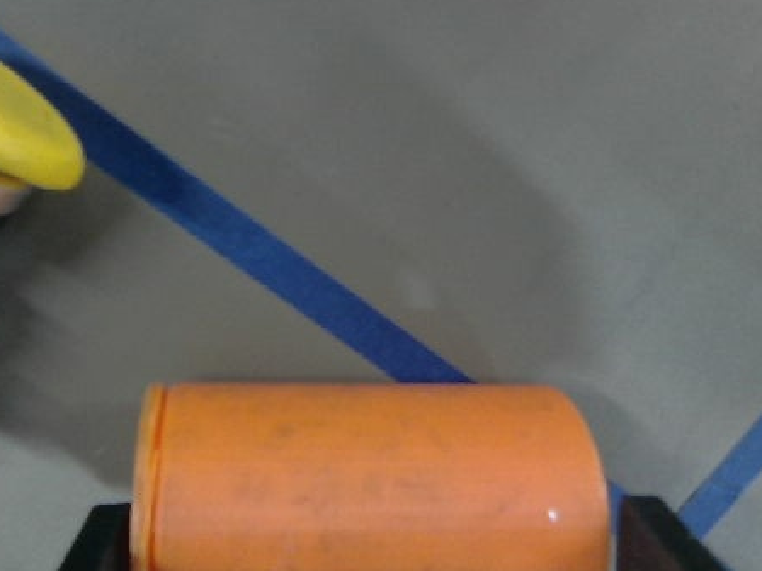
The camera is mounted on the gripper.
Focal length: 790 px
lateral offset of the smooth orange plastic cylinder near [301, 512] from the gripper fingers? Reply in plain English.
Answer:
With respect to the gripper tips, the lateral displacement of the smooth orange plastic cylinder near [301, 512] is 13 mm left.
